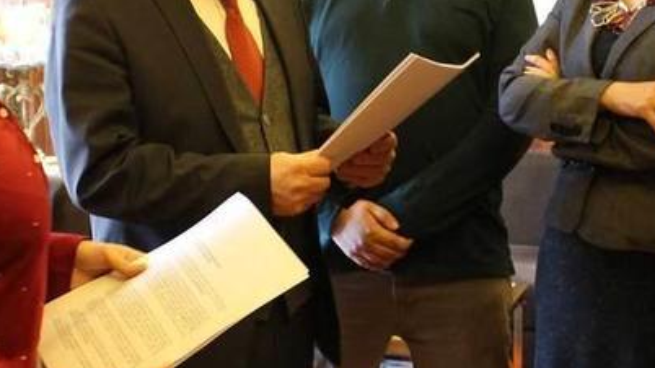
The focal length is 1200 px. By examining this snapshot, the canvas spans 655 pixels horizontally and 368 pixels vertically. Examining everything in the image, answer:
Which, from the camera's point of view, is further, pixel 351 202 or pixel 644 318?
pixel 351 202

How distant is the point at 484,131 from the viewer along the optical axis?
232cm

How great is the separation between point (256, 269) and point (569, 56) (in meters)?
0.84

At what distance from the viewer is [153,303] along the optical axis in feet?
4.85

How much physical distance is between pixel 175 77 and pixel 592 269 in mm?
750

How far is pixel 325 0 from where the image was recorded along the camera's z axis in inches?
97.7

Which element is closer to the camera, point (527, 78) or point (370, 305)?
point (527, 78)

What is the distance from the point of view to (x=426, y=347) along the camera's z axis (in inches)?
95.9

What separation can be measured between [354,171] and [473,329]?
1.78 feet

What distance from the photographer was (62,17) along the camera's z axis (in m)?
1.81

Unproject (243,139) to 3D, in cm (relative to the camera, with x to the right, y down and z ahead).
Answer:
(-13, -7, 186)

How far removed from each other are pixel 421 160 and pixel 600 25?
1.60 ft

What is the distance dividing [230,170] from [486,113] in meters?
0.74

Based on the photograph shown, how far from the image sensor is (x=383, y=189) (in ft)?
7.85

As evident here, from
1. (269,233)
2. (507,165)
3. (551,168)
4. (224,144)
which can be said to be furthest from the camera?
(551,168)

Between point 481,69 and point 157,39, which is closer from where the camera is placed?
point 157,39

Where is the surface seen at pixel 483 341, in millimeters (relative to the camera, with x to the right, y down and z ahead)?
(312, 314, 2412)

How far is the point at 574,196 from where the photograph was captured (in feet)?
6.60

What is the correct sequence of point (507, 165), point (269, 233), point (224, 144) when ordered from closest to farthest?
point (269, 233)
point (224, 144)
point (507, 165)

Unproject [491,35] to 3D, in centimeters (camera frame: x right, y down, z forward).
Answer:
(34, -31, 244)

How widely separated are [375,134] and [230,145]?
0.22 m

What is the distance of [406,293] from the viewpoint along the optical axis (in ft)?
7.94

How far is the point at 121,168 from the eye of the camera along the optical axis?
1.76 meters
